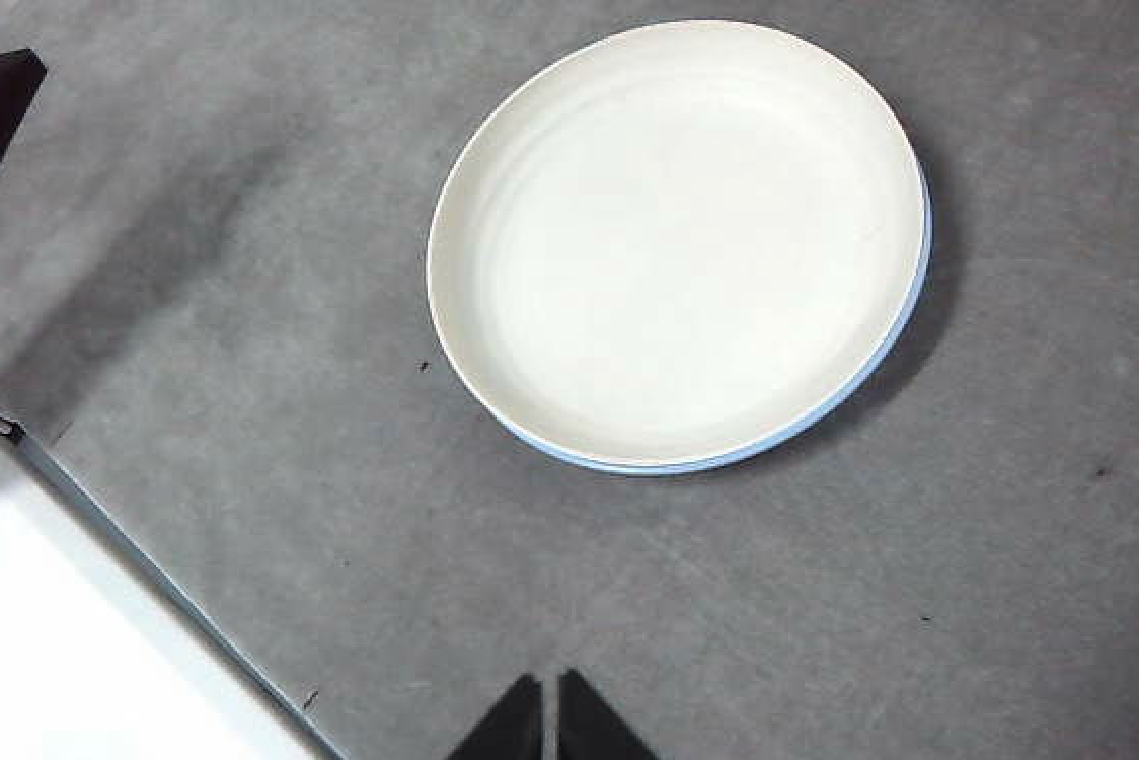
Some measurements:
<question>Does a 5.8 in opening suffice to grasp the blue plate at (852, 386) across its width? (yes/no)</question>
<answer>No</answer>
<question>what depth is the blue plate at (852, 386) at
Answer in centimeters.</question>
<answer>Approximately 33.4 cm</answer>
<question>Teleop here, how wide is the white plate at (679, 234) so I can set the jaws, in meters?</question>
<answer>Approximately 0.202 m</answer>
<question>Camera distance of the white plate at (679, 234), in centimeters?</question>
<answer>Approximately 40.2 cm</answer>
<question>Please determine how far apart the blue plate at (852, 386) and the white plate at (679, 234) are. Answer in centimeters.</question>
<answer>Approximately 11.3 cm</answer>
